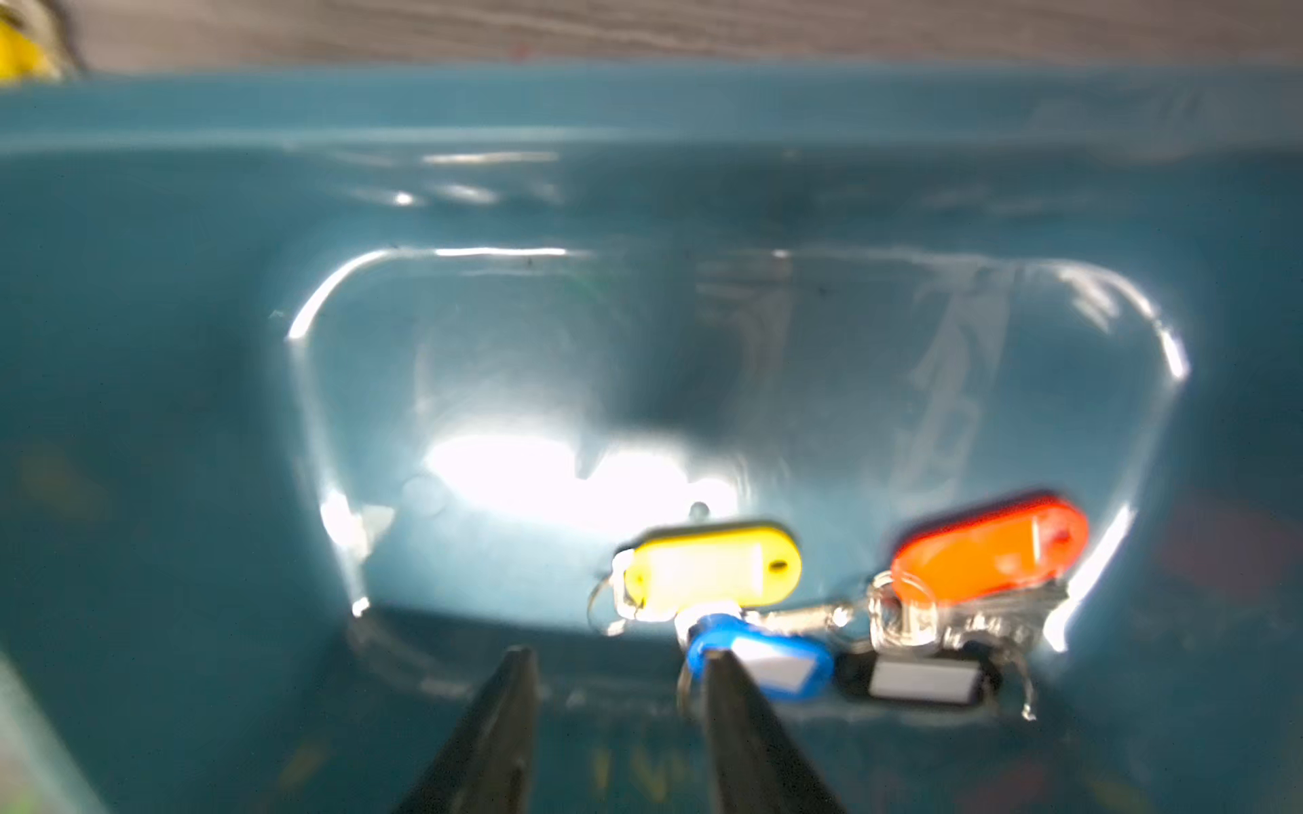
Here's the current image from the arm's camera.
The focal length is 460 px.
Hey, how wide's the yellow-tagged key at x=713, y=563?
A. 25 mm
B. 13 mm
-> A.
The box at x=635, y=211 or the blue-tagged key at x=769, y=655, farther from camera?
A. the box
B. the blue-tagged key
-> B.
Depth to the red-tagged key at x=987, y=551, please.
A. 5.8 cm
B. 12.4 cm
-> B.
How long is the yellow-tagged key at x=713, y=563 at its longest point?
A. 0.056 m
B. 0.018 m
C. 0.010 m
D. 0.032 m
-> A.
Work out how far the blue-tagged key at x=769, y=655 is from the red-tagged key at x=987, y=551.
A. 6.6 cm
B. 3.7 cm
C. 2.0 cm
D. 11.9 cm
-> A.
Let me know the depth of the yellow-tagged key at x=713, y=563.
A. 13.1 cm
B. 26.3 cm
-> A.
